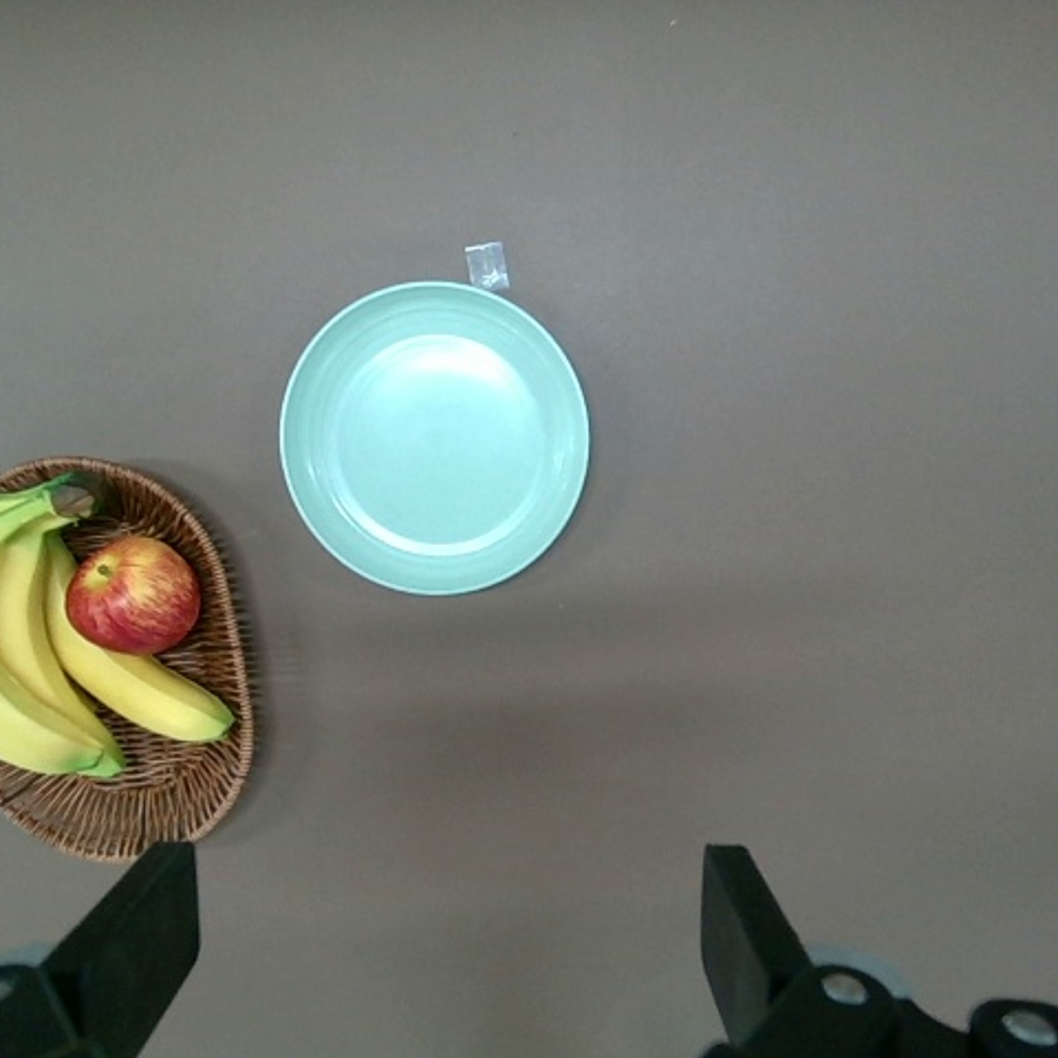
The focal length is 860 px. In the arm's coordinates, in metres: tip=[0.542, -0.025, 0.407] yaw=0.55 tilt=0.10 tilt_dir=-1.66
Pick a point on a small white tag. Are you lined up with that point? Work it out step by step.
Small white tag: at (486, 267)
Spot straight below the gripper: (528, 533)
Error right in the image: about -0.025 m
Error up in the image: about 0.168 m
Image right, in the arm's axes = (cos(yaw), sin(yaw)) = (cos(0.55), sin(0.55)) = (0.853, 0.523)
Image up, in the arm's axes = (-sin(yaw), cos(yaw)) = (-0.523, 0.853)
Move = error right * image right + error up * image up = -0.025 * (0.853, 0.523) + 0.168 * (-0.523, 0.853) = (-0.109, 0.130) m
Goal = tip + move = (0.542, -0.025) + (-0.109, 0.130) = (0.433, 0.105) m
Distance to move = sqrt((-0.109)^2 + 0.130^2) = 0.170 m
Lined up (within 0.02 m)? 0.170 >= 0.02, so no
